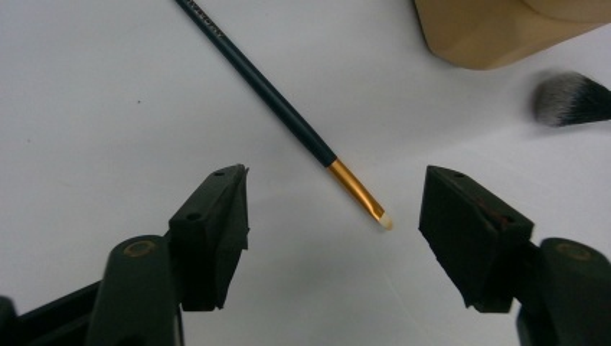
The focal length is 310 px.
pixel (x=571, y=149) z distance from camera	163 mm
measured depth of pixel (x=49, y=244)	134 mm
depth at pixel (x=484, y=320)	165 mm
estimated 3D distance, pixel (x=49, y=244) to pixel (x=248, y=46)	122 mm
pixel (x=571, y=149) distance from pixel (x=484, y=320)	101 mm
